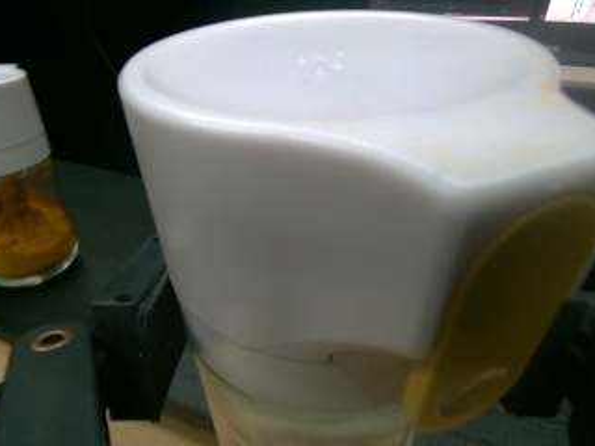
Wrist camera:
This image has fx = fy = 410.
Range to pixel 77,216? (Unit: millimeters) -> It's 315 millimeters away.
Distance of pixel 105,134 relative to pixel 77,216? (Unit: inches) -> Roughly 48 inches.
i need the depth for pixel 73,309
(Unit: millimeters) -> I'd estimate 230 millimeters.
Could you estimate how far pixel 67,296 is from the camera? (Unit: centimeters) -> Around 24 centimeters.
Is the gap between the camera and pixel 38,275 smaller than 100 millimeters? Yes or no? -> No
